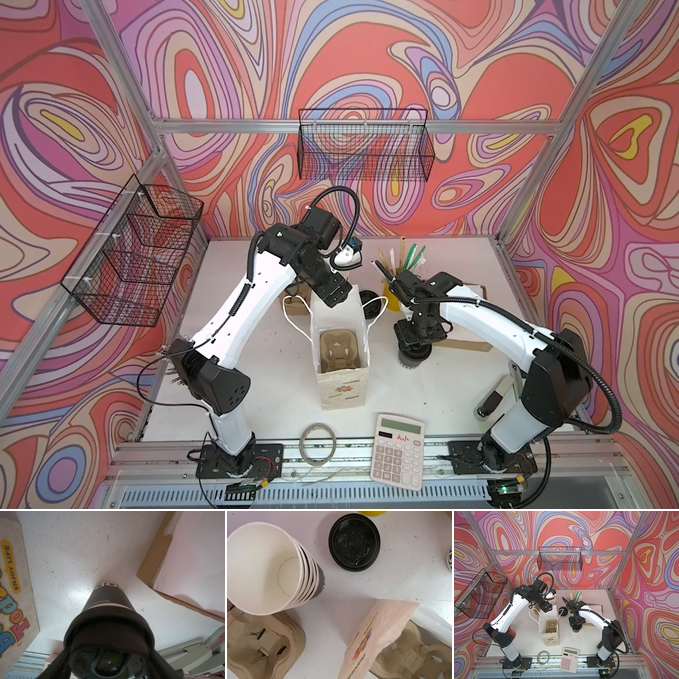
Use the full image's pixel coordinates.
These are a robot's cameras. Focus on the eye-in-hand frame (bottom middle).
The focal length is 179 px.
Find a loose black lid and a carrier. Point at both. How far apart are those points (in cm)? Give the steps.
Loose black lid: at (354, 542), depth ≈ 32.4 cm
Carrier: at (420, 666), depth ≈ 33.2 cm
Gap in the image plane ≈ 24.6 cm
Depth gap = 33.2 - 32.4 = 0.8 cm
Straight-line distance = √(gap in the image plane² + depth gap²) = √(24.6² + 0.8²) = 24.6 cm
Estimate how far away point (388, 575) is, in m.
0.352
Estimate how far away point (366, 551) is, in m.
0.324
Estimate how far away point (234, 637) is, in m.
0.283
